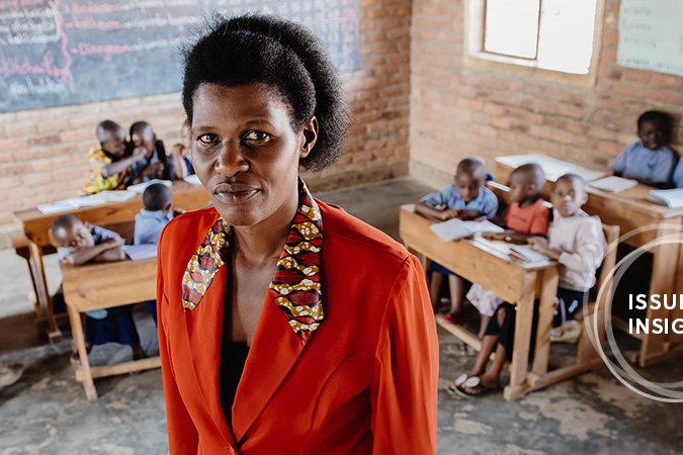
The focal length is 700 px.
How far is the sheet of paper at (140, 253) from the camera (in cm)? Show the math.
Endpoints: (123, 251), (157, 249)
True span ≈ 18.0 cm
Span in pixels = √((157 - 123)² + (251 - 249)²) = 34 px
Depth = focal length × true span / span in pixels = 700 × 18.0 / 34 = 370.6 cm
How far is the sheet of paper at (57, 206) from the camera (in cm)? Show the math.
Endpoints: (36, 206), (77, 207)
True span ≈ 25.2 cm
Span in pixels = √((77 - 36)² + (207 - 206)²) = 41 px
Depth = focal length × true span / span in pixels = 700 × 25.2 / 41 = 430.2 cm
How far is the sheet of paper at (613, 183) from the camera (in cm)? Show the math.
Endpoints: (588, 184), (638, 183)
True span ≈ 28.6 cm
Span in pixels = √((638 - 588)² + (184 - 183)²) = 50 px
Depth = focal length × true span / span in pixels = 700 × 28.6 / 50 = 400.4 cm
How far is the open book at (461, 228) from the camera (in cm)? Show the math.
Endpoints: (429, 226), (503, 230)
True span ≈ 39.4 cm
Span in pixels = √((503 - 429)² + (230 - 226)²) = 74 px
Depth = focal length × true span / span in pixels = 700 × 39.4 / 74 = 372.7 cm
